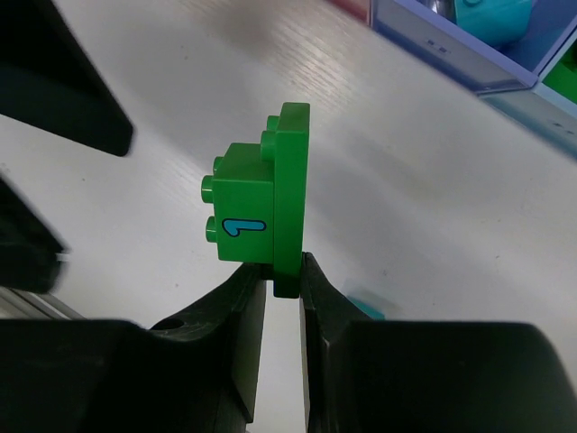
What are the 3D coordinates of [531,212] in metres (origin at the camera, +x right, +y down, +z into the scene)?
(0.147, -0.001, 0.219)

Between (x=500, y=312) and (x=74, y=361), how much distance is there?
10.56 inches

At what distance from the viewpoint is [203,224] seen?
0.262 meters

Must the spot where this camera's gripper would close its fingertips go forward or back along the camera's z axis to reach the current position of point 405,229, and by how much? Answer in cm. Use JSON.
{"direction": "forward", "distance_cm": 8.7}

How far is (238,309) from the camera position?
0.279ft

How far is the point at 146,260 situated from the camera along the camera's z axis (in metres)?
0.280

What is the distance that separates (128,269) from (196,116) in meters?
0.138

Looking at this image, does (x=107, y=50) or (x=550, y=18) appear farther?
(x=107, y=50)

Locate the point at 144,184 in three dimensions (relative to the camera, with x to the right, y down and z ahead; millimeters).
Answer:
(-113, -22, 262)

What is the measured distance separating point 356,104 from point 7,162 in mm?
275

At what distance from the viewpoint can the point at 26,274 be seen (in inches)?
3.04

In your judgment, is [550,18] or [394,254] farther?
[394,254]

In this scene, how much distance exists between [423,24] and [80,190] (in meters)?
0.262

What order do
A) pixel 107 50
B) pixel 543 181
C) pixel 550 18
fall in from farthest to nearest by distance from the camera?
1. pixel 107 50
2. pixel 543 181
3. pixel 550 18

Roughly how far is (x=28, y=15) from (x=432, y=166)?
0.675 feet

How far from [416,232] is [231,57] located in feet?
0.545

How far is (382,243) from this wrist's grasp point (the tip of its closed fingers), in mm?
113

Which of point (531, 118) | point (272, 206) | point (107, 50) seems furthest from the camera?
point (107, 50)

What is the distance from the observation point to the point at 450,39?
14.2 centimetres

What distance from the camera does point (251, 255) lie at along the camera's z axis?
120 mm

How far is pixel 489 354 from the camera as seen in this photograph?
32 millimetres

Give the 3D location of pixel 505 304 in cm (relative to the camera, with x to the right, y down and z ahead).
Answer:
(14.2, 6.1, 23.8)

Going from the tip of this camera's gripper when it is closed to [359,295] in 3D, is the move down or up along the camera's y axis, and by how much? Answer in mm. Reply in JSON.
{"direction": "down", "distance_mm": 40}

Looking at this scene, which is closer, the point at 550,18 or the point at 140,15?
the point at 550,18

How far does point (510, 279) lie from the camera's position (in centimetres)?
23.2

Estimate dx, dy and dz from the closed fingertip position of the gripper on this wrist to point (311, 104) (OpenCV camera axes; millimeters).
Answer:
(15, -89, 75)

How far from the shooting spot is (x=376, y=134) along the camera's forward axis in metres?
0.223
